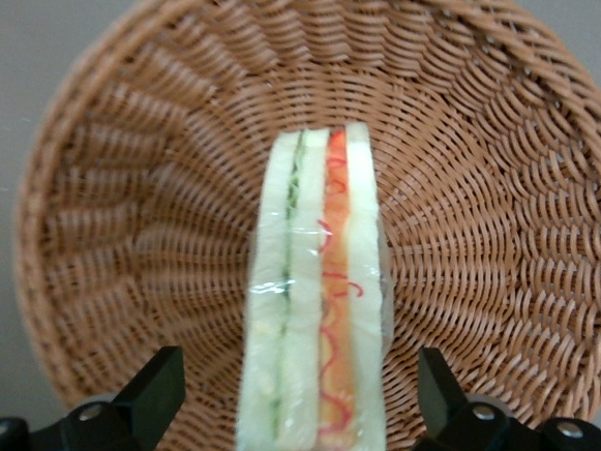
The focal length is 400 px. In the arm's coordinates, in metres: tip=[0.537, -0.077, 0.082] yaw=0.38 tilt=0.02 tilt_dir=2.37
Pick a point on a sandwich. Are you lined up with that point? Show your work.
Sandwich: at (317, 273)
Going straight down, the gripper lands at: (304, 354)
Error right in the picture: about 0.006 m
Error up in the picture: about 0.037 m
Picture right, in the arm's axes = (cos(yaw), sin(yaw)) = (cos(0.38), sin(0.38)) = (0.929, 0.371)
Picture up, in the arm's axes = (-sin(yaw), cos(yaw)) = (-0.371, 0.929)
Move = error right * picture right + error up * picture up = 0.006 * (0.929, 0.371) + 0.037 * (-0.371, 0.929) = (-0.008, 0.037) m
New position = tip + move = (0.537, -0.077) + (-0.008, 0.037) = (0.529, -0.040) m
Length of the move = sqrt((-0.008)^2 + 0.037^2) = 0.038 m
Lined up (within 0.02 m)? 0.038 >= 0.02, so no
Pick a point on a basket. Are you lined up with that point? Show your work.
Basket: at (506, 178)
Going straight down, the gripper lands at: (304, 354)
Error right in the picture: about 0.106 m
Error up in the picture: about 0.069 m
Picture right, in the arm's axes = (cos(yaw), sin(yaw)) = (cos(0.38), sin(0.38)) = (0.929, 0.371)
Picture up, in the arm's axes = (-sin(yaw), cos(yaw)) = (-0.371, 0.929)
Move = error right * picture right + error up * picture up = 0.106 * (0.929, 0.371) + 0.069 * (-0.371, 0.929) = (0.073, 0.103) m
New position = tip + move = (0.537, -0.077) + (0.073, 0.103) = (0.610, 0.026) m
Length of the move = sqrt(0.073^2 + 0.103^2) = 0.126 m
Lined up (within 0.02 m)? 0.126 >= 0.02, so no
